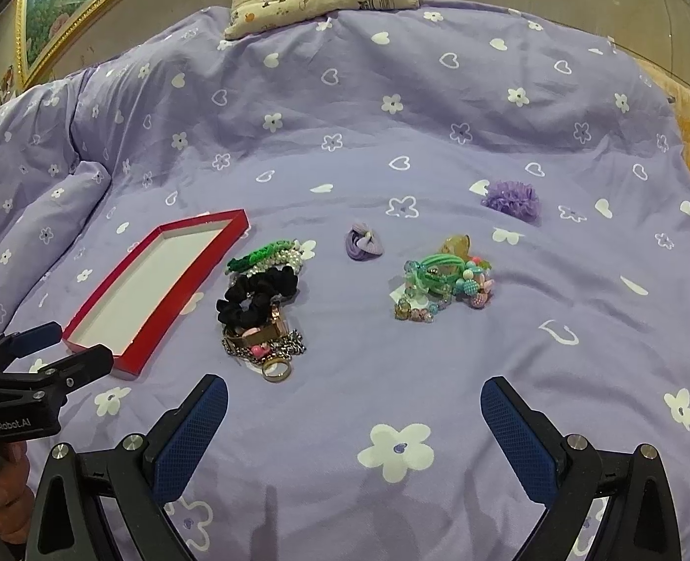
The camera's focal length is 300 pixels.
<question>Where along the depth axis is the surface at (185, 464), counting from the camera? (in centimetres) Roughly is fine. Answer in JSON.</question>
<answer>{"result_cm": 7}</answer>
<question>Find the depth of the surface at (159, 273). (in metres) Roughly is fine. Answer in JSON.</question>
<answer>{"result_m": 0.40}</answer>
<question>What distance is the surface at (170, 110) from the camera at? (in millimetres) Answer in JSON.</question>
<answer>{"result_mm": 553}</answer>
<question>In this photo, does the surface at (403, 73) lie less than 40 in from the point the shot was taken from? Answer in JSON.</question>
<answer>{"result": true}</answer>
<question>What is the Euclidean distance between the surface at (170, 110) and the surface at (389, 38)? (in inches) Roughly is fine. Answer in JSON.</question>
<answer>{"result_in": 20}</answer>
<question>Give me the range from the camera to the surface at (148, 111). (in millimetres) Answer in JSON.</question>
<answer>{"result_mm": 561}</answer>
